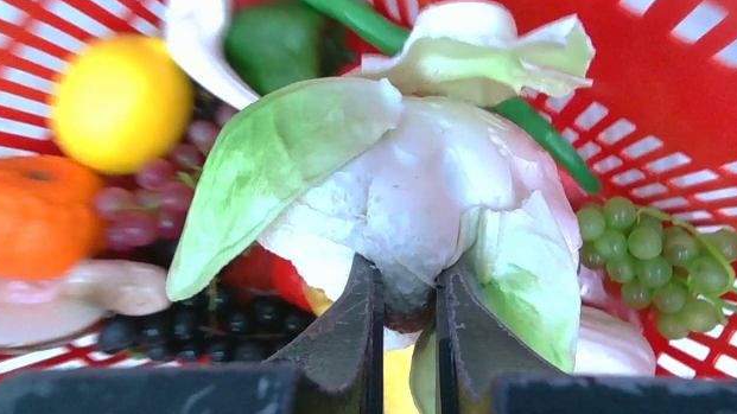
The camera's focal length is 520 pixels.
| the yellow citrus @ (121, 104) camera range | 0.276 m. |
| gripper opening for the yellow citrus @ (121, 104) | 0.077 m. |
